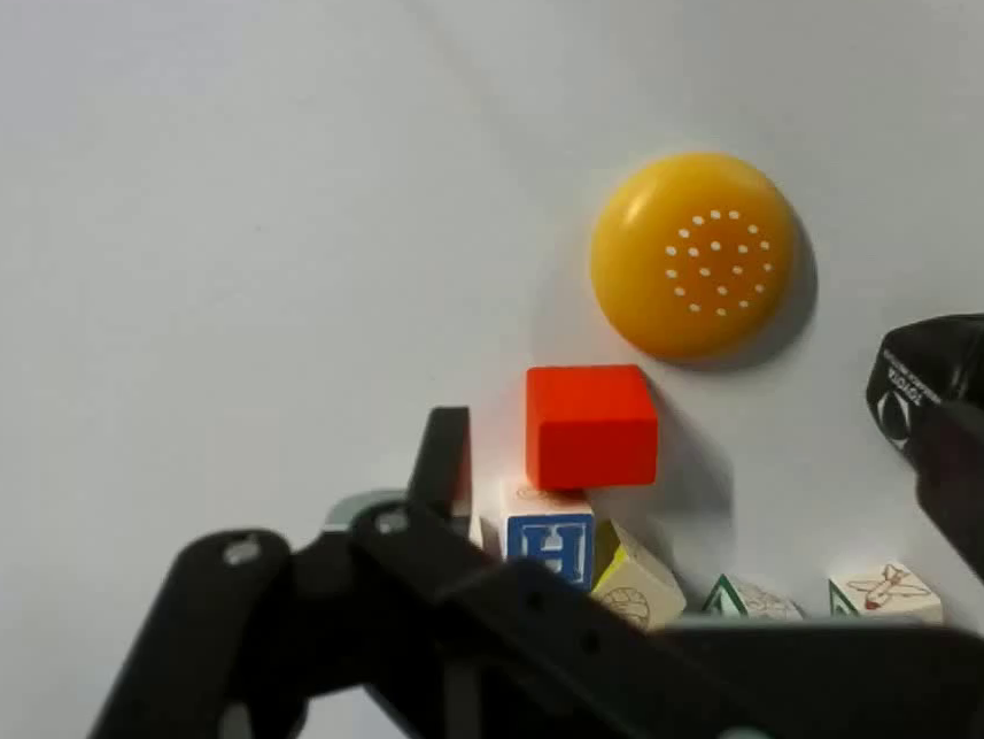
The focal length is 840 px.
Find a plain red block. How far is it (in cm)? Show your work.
Pixel: (593, 426)
Edges: (525, 431), (658, 427)
Span in pixels = √((658 − 525)² + (431 − 427)²) = 133 px
Actual span ≈ 4.3 cm
Depth = focal length × actual span ÷ span in pixels = 840 × 4.3 ÷ 133 = 27.2 cm
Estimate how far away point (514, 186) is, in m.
0.280
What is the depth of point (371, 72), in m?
0.266
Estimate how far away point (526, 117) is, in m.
0.275
